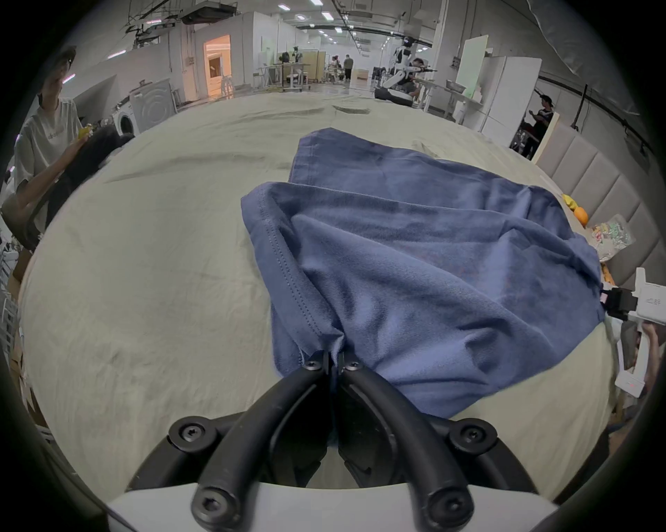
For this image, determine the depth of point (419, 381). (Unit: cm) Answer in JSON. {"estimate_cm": 9.2}
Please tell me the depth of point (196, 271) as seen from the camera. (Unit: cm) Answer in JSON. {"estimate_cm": 11.7}
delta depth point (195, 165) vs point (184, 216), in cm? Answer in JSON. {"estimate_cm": 5.5}
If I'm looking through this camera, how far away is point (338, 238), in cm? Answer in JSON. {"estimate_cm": 12.9}
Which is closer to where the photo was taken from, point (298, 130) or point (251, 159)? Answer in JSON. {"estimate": "point (251, 159)"}
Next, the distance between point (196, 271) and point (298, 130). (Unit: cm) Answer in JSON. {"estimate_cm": 28.1}
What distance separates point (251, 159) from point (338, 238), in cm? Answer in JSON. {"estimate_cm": 17.2}
